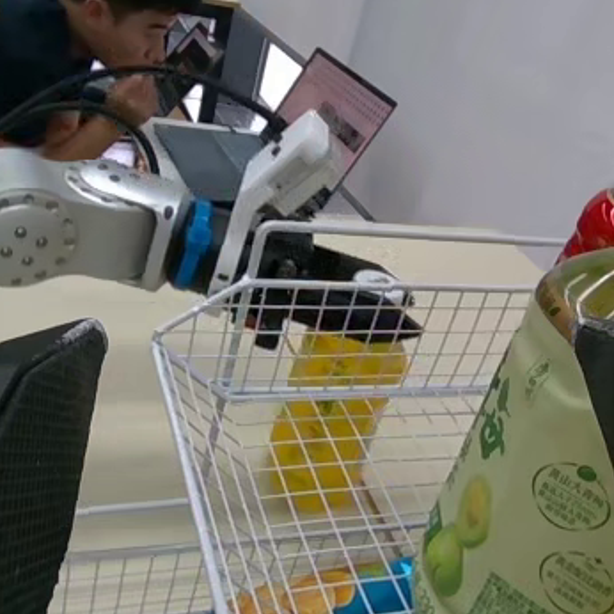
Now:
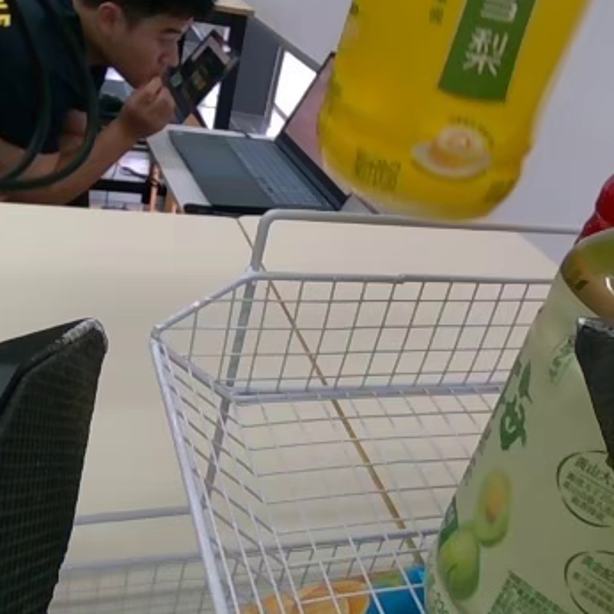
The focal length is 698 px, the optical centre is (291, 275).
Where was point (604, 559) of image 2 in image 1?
[575, 559]
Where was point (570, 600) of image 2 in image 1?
[544, 596]
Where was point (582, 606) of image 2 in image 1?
[556, 601]
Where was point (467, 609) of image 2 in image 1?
[451, 605]
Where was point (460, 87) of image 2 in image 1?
moved
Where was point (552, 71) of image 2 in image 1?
moved
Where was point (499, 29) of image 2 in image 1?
moved
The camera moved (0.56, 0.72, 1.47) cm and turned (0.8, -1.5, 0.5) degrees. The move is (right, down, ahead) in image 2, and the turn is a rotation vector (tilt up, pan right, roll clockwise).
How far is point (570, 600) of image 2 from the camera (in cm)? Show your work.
Same point in image 1: (544, 596)
Lens distortion: small
With the camera's turn undone = (544, 596) rotated by (-0.8, 1.5, -0.5) degrees = (570, 609)
Shift in y = 609 − 600 = 9 px, too small to triangulate
Estimated depth ≈ 15.2 cm
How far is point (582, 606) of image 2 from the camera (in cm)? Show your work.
Same point in image 1: (556, 601)
Lens distortion: small
With the camera's turn undone = (556, 601) rotated by (-0.8, 1.5, -0.5) degrees = (582, 614)
Shift in y = 614 − 606 = 8 px, too small to triangulate
Estimated depth ≈ 15.0 cm
